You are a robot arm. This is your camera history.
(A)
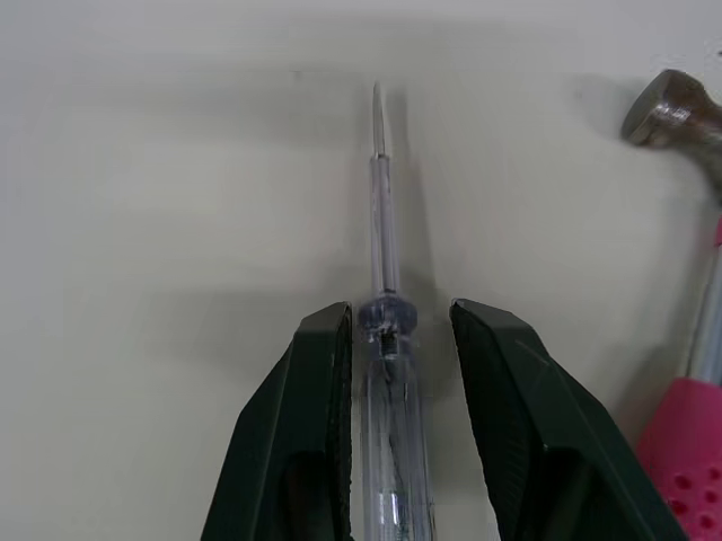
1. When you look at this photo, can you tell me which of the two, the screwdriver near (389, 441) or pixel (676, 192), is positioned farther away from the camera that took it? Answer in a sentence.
Pixel (676, 192) lies farther out.
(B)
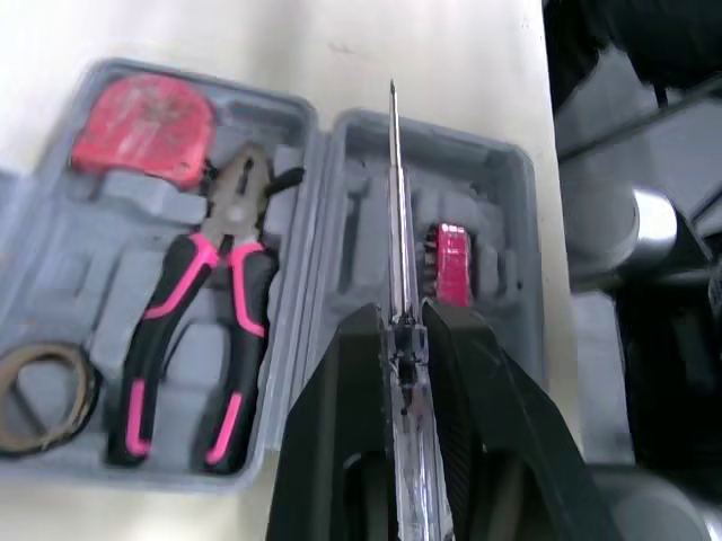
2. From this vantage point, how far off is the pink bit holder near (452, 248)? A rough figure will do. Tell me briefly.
Somewhere near 9in.
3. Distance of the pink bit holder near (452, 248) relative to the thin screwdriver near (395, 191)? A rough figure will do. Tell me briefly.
Estimated: 4in.
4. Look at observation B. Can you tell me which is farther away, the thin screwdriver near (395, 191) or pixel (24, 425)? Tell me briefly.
Pixel (24, 425), by depth.
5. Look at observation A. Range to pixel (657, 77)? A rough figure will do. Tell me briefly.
4in, roughly.
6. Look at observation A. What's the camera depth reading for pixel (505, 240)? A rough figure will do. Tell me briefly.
Close to 4in.
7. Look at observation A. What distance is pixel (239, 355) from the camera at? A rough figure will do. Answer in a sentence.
I'd say 4in.
